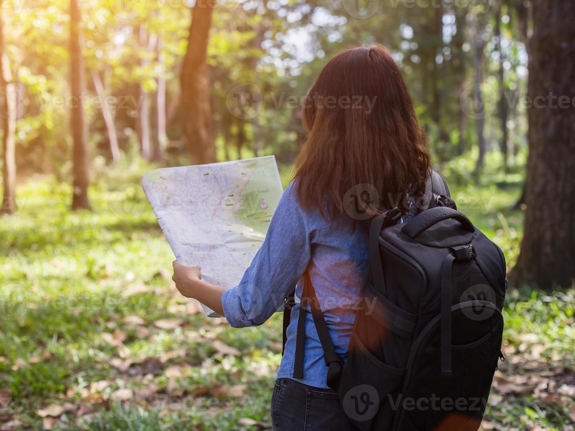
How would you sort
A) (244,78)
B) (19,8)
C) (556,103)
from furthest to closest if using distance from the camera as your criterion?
(244,78) → (19,8) → (556,103)

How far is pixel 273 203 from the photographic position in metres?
2.03

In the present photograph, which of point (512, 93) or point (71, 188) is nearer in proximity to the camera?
point (71, 188)

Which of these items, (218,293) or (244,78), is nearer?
(218,293)

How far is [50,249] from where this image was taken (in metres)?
7.80

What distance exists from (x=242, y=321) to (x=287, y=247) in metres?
0.27

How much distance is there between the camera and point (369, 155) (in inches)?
57.0

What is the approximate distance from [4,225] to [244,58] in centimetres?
1241

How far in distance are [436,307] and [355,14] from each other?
70.3ft

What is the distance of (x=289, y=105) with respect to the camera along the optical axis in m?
22.2

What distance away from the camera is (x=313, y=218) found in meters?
1.45

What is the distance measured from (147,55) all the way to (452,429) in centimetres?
1507

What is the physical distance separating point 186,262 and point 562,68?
4199 millimetres

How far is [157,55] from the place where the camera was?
18.8 meters

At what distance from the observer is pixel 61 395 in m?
3.57

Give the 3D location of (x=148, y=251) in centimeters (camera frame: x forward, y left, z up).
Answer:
(776, 199, -51)

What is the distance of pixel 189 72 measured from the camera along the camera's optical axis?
30.9 feet

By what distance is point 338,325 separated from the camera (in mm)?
1523

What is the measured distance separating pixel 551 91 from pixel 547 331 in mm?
2036

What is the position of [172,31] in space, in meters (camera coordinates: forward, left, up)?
(14.00, 2.95, 4.75)

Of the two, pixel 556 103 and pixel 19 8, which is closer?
pixel 556 103

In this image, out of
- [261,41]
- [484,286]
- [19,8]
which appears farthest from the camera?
[261,41]

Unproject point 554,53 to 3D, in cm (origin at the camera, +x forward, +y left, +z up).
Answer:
(470, -227, 138)
